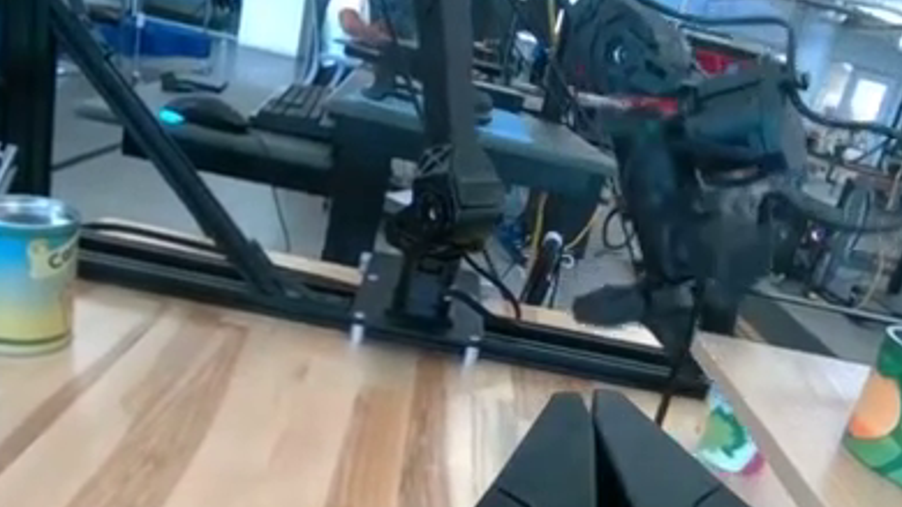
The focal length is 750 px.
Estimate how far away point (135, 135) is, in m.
0.640
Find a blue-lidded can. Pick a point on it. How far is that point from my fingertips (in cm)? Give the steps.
Where the fingertips would meet: pixel (577, 430), depth ≈ 10.9 cm
Blue-lidded can: pixel (21, 225), depth ≈ 50.5 cm
Forward = object depth − fingertip depth = 50.5 − 10.9 = 39.6 cm
Right of the fingertips ≈ -33.9 cm
Down from the fingertips ≈ -7.1 cm
Straight-line distance = √(forward² + right² + down²) = √(39.6² + (-33.9)² + (-7.1)²) = 52.6 cm
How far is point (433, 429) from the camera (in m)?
0.577
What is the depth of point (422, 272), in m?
0.700
